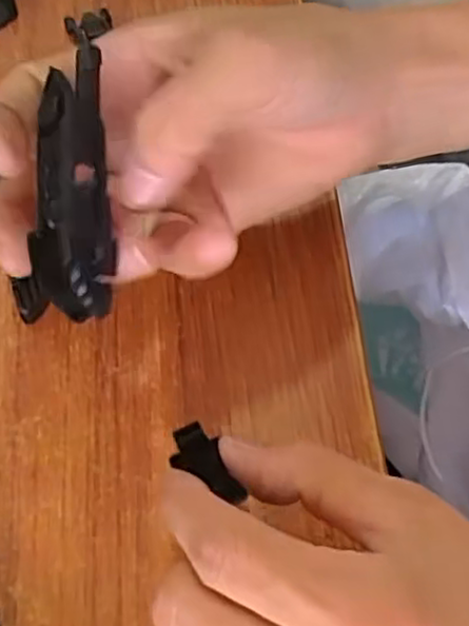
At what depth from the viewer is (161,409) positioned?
0.827ft

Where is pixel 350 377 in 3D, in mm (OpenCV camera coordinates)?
(40, 22, 261)

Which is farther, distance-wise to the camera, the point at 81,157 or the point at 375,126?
the point at 375,126

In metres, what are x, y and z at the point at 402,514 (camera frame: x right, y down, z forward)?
(0.042, 0.050, 0.190)

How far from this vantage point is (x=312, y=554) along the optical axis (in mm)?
170

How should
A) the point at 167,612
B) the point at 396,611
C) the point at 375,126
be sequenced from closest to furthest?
the point at 396,611, the point at 167,612, the point at 375,126

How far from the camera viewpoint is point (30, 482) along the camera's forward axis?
24.1cm

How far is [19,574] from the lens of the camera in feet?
0.756

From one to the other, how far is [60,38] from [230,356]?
0.162 meters

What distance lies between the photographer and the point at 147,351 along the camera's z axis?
260 millimetres

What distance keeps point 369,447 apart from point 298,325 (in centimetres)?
4.9

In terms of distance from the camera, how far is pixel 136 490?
0.241 meters

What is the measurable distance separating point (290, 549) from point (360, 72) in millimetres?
133

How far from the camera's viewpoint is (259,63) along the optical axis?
189 mm

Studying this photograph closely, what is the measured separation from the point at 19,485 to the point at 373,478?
114 mm

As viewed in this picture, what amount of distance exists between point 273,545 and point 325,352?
102 millimetres

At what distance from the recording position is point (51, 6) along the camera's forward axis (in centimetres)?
32.2

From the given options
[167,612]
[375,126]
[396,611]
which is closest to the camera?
[396,611]

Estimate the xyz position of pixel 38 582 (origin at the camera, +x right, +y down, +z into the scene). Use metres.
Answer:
(-0.060, 0.081, 0.230)

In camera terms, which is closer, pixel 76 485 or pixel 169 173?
pixel 169 173

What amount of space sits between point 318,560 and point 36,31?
0.839 ft

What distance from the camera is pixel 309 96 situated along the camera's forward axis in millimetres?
203

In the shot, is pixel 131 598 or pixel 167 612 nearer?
pixel 167 612
